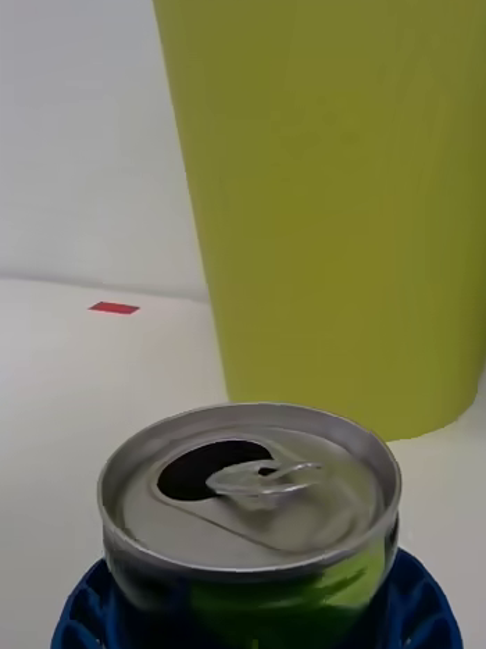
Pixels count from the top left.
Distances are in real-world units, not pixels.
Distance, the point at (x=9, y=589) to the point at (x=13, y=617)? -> 15 mm
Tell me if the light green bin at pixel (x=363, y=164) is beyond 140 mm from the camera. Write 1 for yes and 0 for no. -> 1
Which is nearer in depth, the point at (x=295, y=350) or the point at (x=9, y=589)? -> the point at (x=9, y=589)
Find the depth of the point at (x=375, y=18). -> 192 mm
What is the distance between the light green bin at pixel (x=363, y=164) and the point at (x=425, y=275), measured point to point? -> 57 mm
